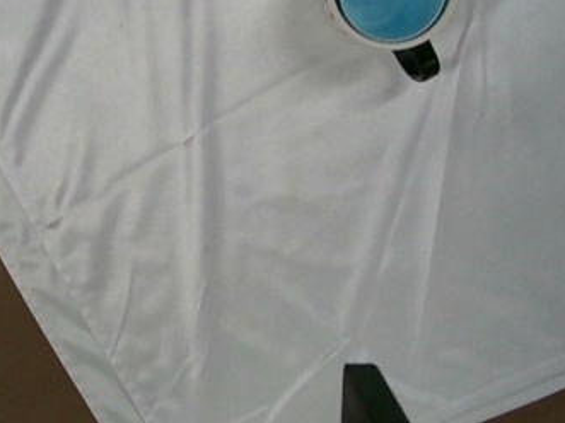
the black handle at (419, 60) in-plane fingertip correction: right 186mm, up 96mm
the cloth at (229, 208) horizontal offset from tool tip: right 43mm
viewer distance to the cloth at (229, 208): 589mm
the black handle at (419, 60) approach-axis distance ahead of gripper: 357mm
